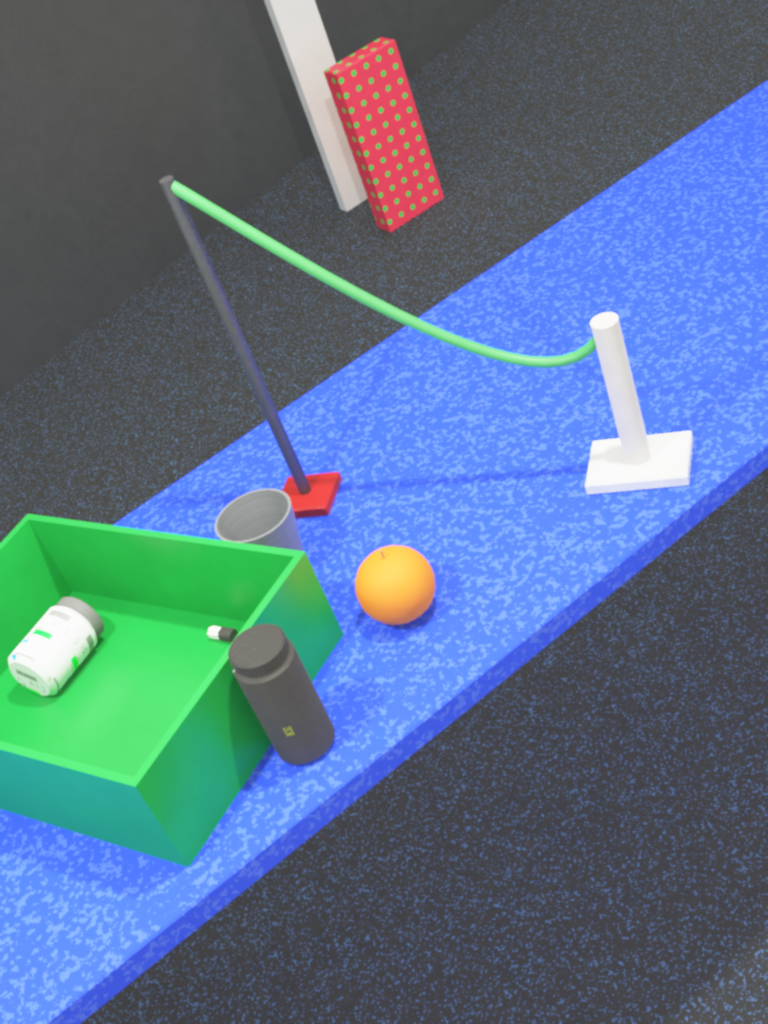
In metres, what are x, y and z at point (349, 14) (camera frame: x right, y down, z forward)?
(-0.119, -1.719, 4.671)

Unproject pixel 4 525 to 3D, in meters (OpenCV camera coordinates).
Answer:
(-0.973, 0.035, 3.466)

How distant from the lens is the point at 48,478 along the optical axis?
3.576 m

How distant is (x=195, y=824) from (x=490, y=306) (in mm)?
878

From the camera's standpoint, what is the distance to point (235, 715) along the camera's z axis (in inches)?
50.42

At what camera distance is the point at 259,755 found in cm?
131.8

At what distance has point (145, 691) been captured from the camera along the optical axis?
1.446 m

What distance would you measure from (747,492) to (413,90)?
8.783 feet

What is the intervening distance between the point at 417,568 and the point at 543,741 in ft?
3.580

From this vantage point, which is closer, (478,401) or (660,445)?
(660,445)

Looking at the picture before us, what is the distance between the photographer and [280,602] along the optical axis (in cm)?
132.4

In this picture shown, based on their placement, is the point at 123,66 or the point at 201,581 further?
the point at 123,66

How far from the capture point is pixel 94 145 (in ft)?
13.303

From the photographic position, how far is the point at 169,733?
1.210 m

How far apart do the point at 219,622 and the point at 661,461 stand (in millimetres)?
514

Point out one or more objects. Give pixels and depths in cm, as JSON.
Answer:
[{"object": "jar", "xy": [56, 646], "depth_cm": 146.6}]

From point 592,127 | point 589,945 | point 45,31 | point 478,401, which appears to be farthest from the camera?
point 592,127

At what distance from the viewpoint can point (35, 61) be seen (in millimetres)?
3852
